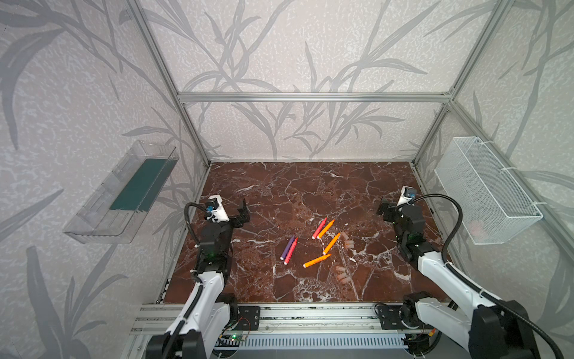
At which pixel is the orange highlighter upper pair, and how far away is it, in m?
(319, 236), 0.944 m
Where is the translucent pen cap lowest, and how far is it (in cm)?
(343, 276), 84.1 cm
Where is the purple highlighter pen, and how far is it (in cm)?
(291, 240), 92.9 cm
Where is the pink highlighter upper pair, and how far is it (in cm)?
(325, 219), 99.9 cm
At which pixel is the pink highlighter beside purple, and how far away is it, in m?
(294, 245), 0.915 m
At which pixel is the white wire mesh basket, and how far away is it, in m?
(487, 211), 0.785 m
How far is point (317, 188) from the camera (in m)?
1.119
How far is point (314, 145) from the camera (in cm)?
120.6
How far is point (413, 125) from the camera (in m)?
1.119
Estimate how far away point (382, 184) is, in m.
1.141
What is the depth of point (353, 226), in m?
0.986
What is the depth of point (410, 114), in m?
1.070
